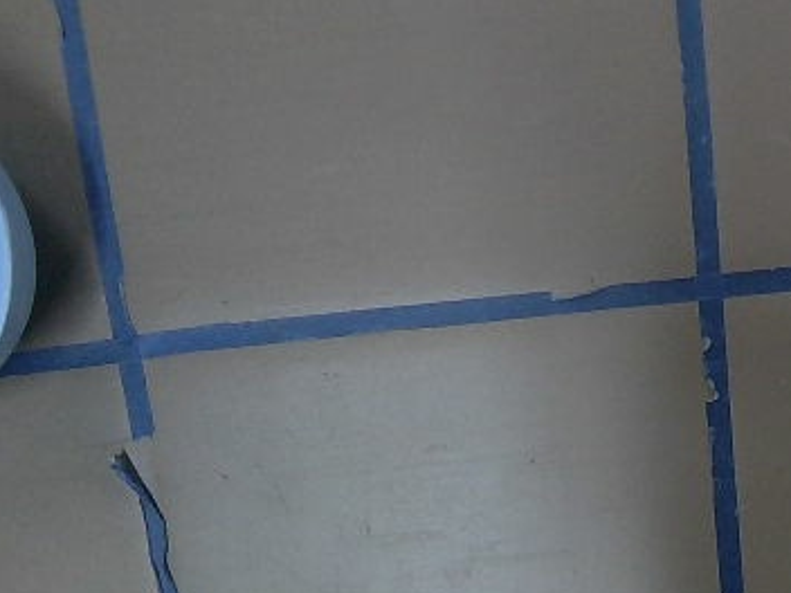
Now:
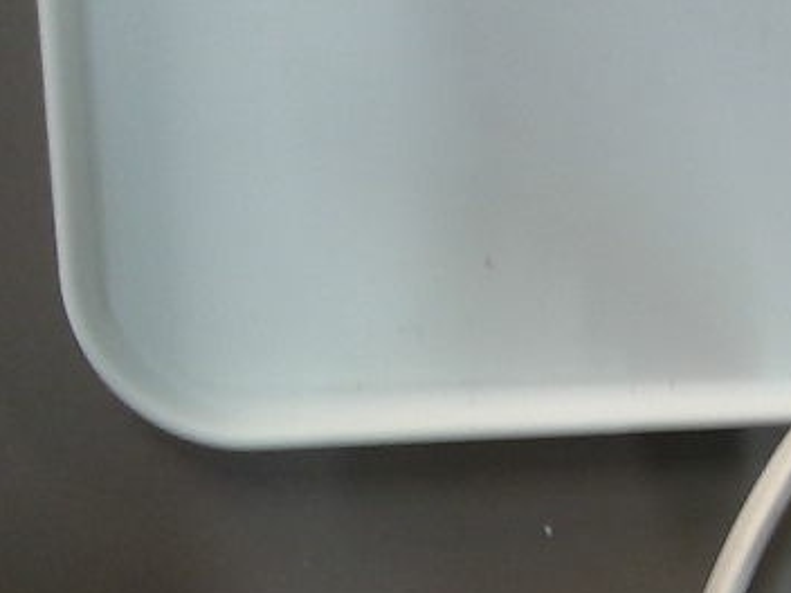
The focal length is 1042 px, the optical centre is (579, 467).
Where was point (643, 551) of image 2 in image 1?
out of view
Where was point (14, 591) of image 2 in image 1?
[786, 89]
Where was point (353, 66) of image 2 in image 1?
out of view
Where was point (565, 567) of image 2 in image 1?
out of view
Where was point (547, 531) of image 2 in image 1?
out of view
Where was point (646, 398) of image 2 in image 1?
out of view
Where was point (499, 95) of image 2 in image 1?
out of view
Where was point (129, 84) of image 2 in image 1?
out of view
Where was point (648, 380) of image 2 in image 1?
out of view
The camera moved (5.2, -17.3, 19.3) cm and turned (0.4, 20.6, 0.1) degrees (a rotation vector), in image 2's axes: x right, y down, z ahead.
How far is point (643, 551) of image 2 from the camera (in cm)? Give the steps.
Same point in image 1: out of view, so can't triangulate
Depth: about 27.1 cm
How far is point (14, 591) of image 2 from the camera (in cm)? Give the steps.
Same point in image 1: (786, 89)
Lens distortion: small
Without the rotation = (786, 89) rotated by (-0.4, -20.6, -0.1) degrees = (406, 99)
Parallax in y = 99 - 591 = -492 px
Pixels from centre = 99 - 467 = -368 px
Depth = (focal length * move down - pixels from centre * move ahead) / parallax = (1042 * (-17.3) - (-368) * 19.3) / (-492) = (-18026.6 - (-7102.4)) / (-492) = -10924.2 / (-492) = 22.2 cm
